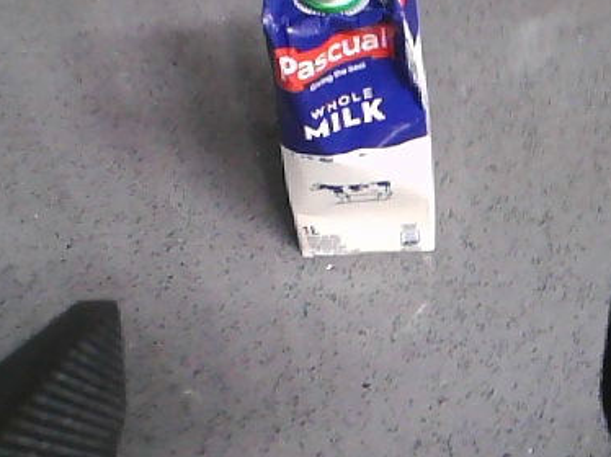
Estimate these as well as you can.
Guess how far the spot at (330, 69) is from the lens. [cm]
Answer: The camera is 32.3 cm from the spot at (330, 69).
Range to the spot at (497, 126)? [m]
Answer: Around 0.489 m.
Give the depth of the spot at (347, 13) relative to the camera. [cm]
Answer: 30.7 cm or so.
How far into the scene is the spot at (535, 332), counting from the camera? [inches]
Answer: About 16.5 in from the camera.
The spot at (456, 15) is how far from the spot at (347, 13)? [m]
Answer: Close to 0.262 m.
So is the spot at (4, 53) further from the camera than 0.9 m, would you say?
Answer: No
